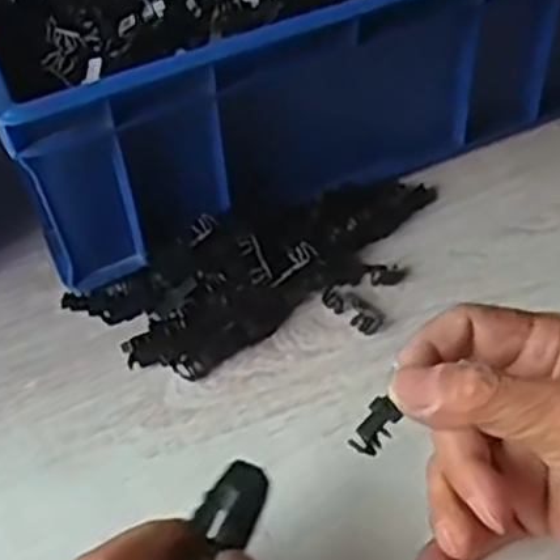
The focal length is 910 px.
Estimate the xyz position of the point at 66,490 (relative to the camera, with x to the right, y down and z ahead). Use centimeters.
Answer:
(-9.5, 9.3, 40.4)

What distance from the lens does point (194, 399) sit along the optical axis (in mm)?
432

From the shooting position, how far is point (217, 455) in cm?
41.3

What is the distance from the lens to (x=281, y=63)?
1.368 feet

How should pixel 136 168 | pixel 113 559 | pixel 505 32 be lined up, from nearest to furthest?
1. pixel 113 559
2. pixel 136 168
3. pixel 505 32

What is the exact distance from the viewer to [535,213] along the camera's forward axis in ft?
1.623

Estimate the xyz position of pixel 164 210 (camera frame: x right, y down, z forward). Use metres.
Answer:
(-0.058, -0.035, 0.454)

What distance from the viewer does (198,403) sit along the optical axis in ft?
1.413

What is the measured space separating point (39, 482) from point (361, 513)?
0.143 meters

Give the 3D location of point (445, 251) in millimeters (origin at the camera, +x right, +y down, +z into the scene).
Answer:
(88, -15, 482)

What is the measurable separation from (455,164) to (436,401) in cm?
23.8

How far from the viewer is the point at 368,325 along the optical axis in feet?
1.482

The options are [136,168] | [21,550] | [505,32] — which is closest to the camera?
[21,550]

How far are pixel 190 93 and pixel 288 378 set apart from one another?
5.61 inches

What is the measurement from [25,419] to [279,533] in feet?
0.440

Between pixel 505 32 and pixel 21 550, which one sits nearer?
pixel 21 550

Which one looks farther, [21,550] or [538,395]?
[21,550]

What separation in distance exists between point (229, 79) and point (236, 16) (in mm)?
43

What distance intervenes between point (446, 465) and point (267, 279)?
0.136m

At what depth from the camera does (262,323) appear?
1.455 feet

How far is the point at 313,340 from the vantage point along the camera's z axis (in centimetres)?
45.1

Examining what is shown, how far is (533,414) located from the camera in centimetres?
30.6

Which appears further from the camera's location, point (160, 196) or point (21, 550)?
point (160, 196)
